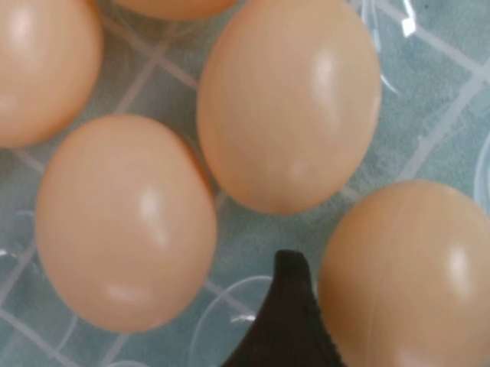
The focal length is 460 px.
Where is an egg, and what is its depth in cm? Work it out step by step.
Location: (126, 215)
Opposite edges: (125, 115), (125, 332)
Size in pixels = 332 − 115 = 217 px
Physical size ≈ 5.6 cm
Depth = focal length × physical size / size in pixels = 460 × 5.6 / 217 = 11.9 cm
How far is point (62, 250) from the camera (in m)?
0.115
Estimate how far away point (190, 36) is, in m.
0.146
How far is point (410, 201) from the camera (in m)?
0.108
